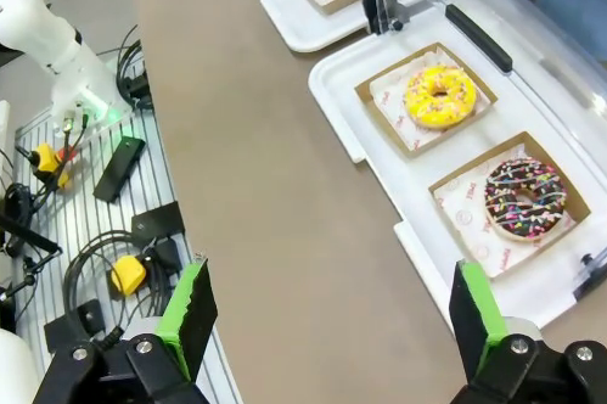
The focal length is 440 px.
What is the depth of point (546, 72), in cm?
33.3
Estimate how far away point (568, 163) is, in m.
0.472
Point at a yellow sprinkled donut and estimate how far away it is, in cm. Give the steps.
Location: (440, 93)
Endpoints: (407, 108), (474, 85)
Size in the image = √((474 − 407)² + (108 − 85)²) = 71 px
Actual size ≈ 9.2 cm
Distance from the camera = focal length × actual size ÷ size in the image = 440 × 9.2 ÷ 71 = 57.0 cm
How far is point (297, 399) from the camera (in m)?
0.428
